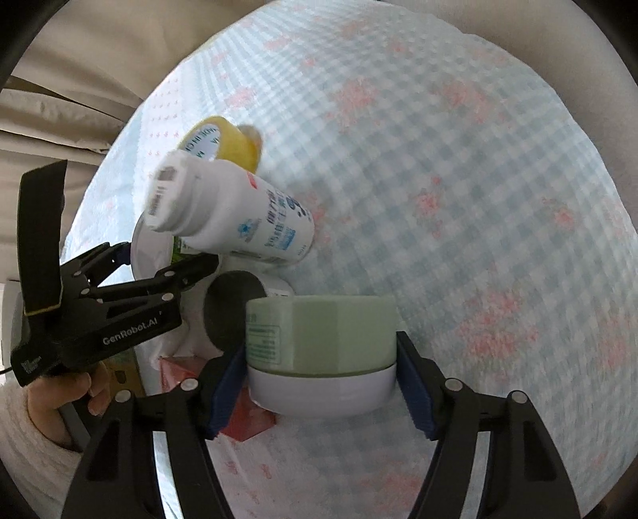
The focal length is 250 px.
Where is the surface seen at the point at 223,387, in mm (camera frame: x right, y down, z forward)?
(-34, 41, 75)

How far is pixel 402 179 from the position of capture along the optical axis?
0.142 meters

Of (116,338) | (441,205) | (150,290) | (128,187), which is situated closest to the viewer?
(116,338)

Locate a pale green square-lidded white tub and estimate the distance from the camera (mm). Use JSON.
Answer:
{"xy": [321, 347], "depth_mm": 81}

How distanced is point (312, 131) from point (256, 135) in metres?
0.061

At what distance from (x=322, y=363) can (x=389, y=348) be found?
0.097ft

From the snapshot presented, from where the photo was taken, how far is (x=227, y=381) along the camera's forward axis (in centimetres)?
7.9

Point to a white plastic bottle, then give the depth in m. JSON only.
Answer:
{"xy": [235, 211], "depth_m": 0.101}

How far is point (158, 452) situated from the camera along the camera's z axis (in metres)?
0.220

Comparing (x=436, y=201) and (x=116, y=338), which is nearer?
(x=116, y=338)

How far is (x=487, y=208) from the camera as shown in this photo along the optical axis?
11.8cm

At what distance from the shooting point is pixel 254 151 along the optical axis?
0.605 feet

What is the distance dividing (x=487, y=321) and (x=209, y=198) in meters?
0.154

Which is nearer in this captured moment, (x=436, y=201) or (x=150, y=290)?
(x=150, y=290)

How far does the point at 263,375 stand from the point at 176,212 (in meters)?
0.072

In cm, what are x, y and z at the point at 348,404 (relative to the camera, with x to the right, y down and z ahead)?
(1.0, 4.7, 7.9)

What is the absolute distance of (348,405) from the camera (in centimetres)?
7.9

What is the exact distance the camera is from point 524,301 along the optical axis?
4.11 inches

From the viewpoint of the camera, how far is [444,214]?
12.9 centimetres
